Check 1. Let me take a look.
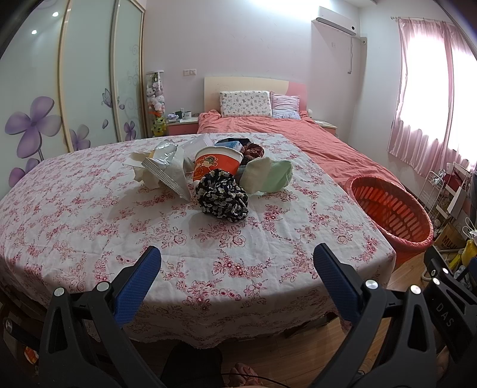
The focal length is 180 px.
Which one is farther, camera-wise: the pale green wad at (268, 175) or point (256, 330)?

The pale green wad at (268, 175).

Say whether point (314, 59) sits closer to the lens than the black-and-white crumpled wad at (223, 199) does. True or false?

False.

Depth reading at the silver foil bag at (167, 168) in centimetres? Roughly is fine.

27 centimetres.

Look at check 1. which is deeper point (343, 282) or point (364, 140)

Point (364, 140).

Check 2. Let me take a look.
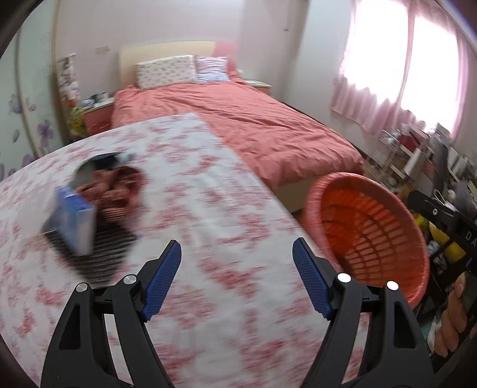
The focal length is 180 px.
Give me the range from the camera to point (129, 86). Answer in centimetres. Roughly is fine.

155 centimetres.

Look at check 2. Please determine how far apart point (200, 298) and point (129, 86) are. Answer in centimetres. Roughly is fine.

227 centimetres.

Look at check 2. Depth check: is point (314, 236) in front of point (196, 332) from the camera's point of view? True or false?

False.

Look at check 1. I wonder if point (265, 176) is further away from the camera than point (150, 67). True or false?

False.

